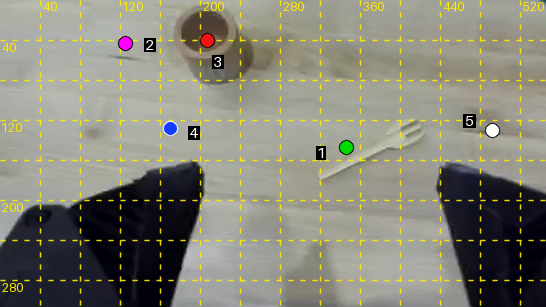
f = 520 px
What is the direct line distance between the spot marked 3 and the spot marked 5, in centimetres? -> 29.3
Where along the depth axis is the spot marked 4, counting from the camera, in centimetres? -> 52.0
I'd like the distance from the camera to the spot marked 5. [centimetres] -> 49.0
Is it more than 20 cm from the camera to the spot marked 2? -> yes
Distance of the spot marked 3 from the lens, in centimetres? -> 51.6
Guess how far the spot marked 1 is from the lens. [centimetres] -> 49.8
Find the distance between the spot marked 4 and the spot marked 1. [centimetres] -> 17.4
